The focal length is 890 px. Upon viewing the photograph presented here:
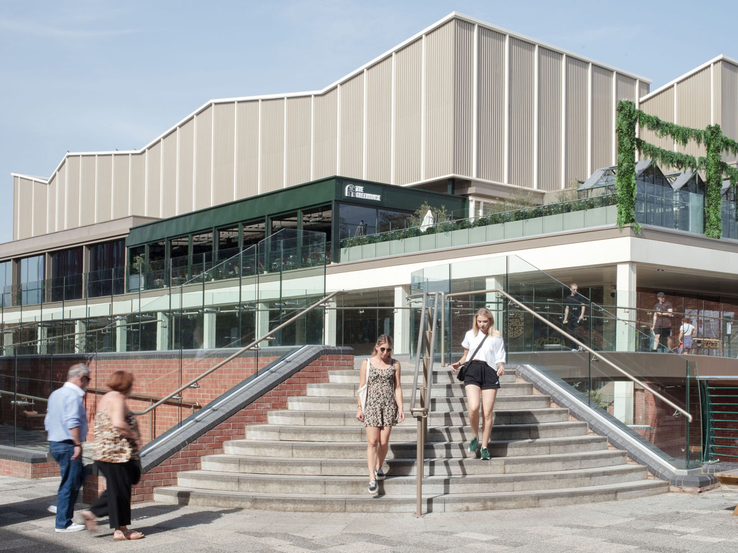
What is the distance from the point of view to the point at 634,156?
78.8 ft

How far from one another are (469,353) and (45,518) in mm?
4867

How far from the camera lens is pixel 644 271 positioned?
25835 millimetres

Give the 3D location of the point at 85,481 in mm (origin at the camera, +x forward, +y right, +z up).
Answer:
(9814, -3105, -2253)

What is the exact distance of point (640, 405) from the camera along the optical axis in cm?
1156

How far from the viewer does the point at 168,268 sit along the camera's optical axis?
30.9 metres

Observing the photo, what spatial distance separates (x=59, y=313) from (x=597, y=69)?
86.7 ft

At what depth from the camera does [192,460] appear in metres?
10.4

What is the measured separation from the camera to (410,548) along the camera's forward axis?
7.41 meters

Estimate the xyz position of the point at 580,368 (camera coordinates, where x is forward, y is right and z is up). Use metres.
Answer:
(12.39, 2.96, -1.29)

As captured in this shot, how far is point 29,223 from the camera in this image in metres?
63.9

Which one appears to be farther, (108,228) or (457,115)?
(108,228)

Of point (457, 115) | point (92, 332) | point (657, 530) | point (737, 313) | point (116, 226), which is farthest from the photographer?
point (116, 226)

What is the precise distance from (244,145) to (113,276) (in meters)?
15.1

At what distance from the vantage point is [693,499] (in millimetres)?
9822

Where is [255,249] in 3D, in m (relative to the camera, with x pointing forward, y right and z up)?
(15.00, -1.91, 0.45)

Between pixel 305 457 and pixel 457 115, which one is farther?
pixel 457 115

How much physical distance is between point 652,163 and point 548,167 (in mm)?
13176

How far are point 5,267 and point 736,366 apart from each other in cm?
4863

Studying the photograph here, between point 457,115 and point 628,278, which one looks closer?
point 628,278

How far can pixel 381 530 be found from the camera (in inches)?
322

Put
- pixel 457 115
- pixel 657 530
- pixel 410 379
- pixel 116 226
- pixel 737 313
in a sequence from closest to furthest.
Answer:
pixel 657 530, pixel 410 379, pixel 737 313, pixel 457 115, pixel 116 226

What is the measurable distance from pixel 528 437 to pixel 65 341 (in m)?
12.6
